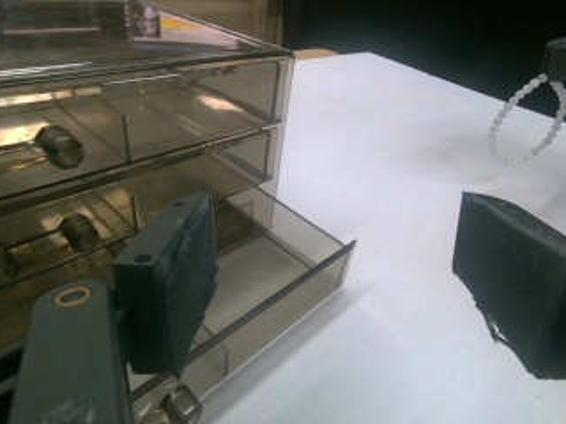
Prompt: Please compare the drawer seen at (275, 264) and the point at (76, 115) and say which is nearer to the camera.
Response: the point at (76, 115)

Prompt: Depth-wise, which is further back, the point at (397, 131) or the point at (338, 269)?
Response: the point at (397, 131)

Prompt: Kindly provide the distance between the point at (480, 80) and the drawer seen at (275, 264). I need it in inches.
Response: ~39.0 inches

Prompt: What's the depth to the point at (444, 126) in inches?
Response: ~16.8 inches

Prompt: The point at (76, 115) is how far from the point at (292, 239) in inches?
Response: ~4.7 inches

